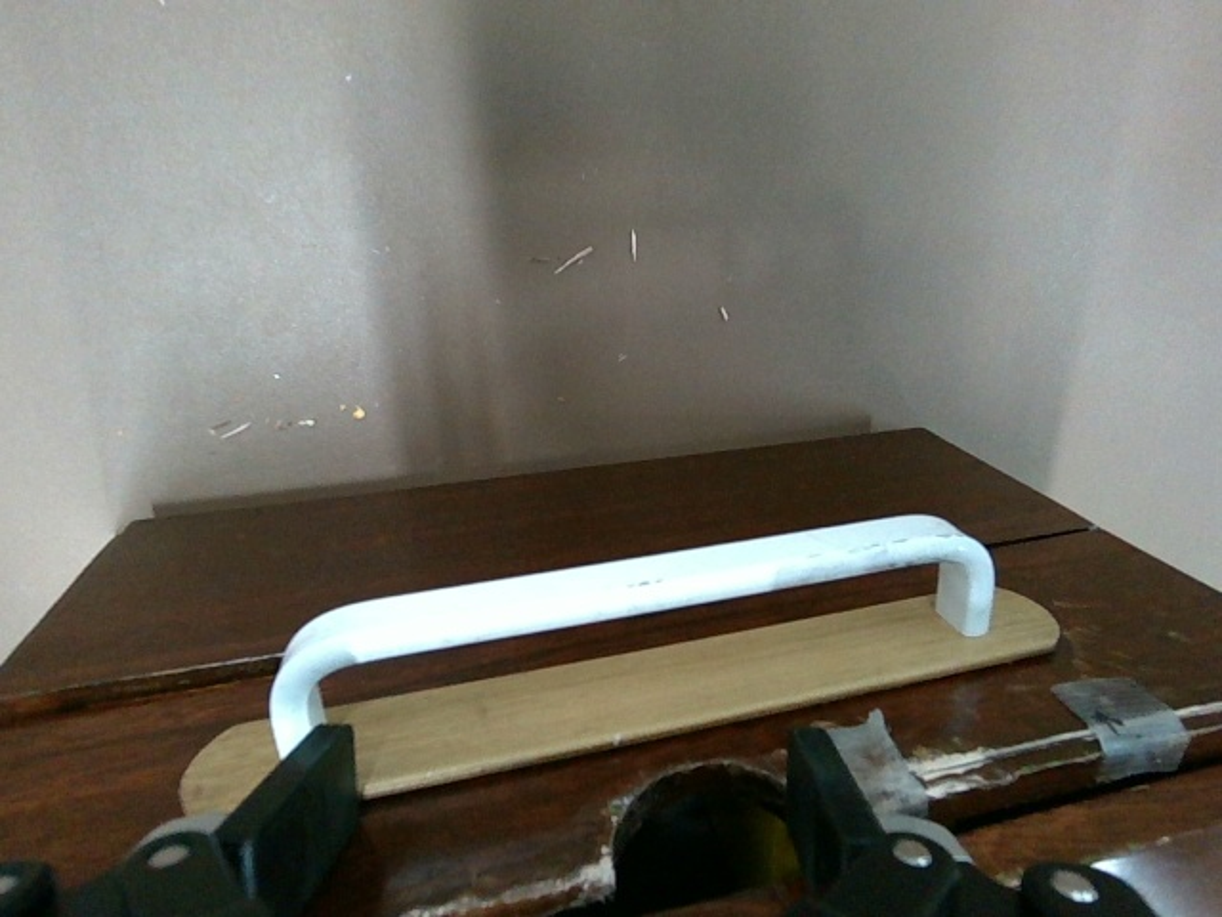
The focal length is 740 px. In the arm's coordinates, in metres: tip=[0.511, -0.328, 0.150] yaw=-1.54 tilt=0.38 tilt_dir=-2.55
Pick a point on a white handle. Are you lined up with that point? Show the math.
White handle: pixel (417, 621)
Going straight down, the gripper lands at: (570, 746)
Gap right in the image ~ -0.029 m
Gap up in the image ~ 0.035 m
Image right, in the arm's axes = (cos(yaw), sin(yaw)) = (cos(-1.54), sin(-1.54)) = (0.031, -1.000)
Image up, in the arm's axes = (-sin(yaw), cos(yaw)) = (1.000, 0.031)
Move = gap right * image right + gap up * image up = -0.029 * (0.031, -1.000) + 0.035 * (1.000, 0.031) = (0.034, 0.030) m
Target = tip + move = (0.511, -0.328) + (0.034, 0.030) = (0.545, -0.298) m
Length of the move = sqrt(0.034**2 + 0.030**2) = 0.045 m
Lined up (within 0.02 m)? 0.045 >= 0.02, so no
